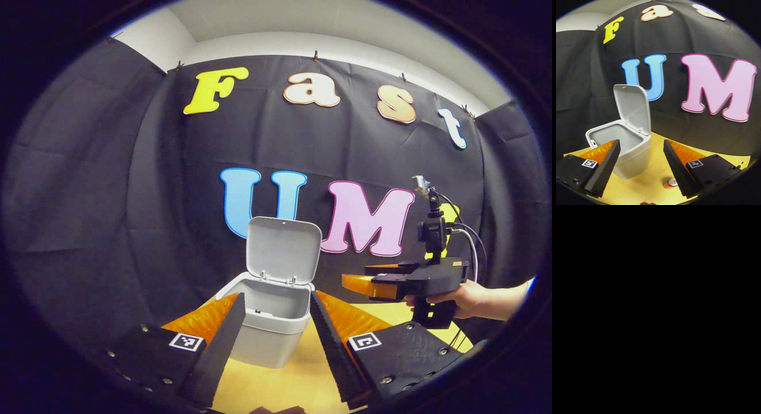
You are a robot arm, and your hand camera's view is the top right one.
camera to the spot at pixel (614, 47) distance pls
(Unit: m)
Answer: 0.519 m, roughly.
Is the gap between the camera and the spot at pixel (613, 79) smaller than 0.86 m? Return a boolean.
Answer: true
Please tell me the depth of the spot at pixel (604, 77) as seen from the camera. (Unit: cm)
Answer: It's roughly 59.1 cm from the lens.
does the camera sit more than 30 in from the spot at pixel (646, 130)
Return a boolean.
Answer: false
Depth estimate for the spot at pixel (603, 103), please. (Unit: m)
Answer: The depth is 0.640 m.
